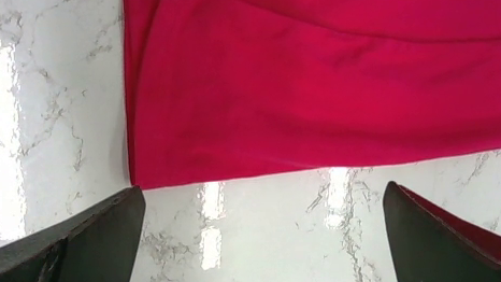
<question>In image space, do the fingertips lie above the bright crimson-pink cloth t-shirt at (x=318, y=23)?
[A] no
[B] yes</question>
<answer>A</answer>
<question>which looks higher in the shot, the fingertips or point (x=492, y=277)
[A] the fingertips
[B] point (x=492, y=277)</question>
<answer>A</answer>
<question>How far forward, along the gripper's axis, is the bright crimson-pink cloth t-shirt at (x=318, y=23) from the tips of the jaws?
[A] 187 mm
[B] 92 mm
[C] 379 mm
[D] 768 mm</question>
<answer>A</answer>
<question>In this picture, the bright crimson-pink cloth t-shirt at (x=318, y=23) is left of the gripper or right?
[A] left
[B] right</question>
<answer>B</answer>
